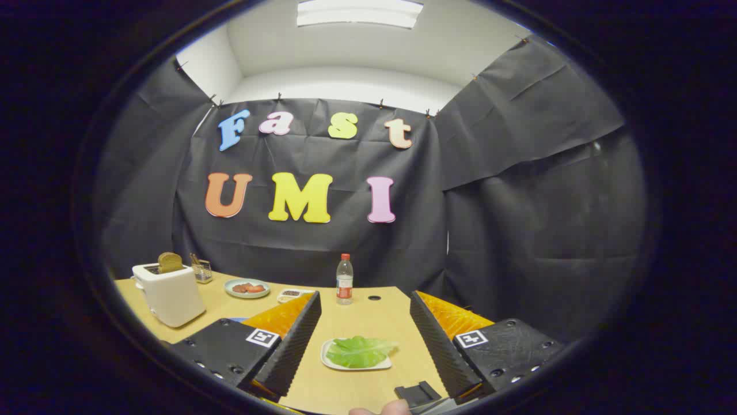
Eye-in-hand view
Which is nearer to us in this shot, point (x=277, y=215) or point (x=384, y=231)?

point (x=277, y=215)

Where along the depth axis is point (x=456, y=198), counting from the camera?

1.057 m

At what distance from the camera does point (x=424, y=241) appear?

1.105 m

